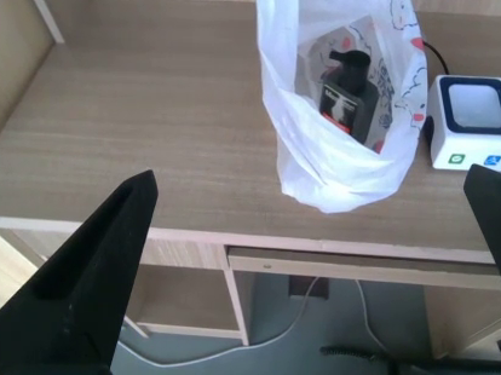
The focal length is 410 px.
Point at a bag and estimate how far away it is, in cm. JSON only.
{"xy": [338, 11], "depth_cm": 53.6}
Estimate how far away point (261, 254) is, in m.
0.53
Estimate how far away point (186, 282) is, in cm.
100.6
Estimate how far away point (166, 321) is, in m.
0.96
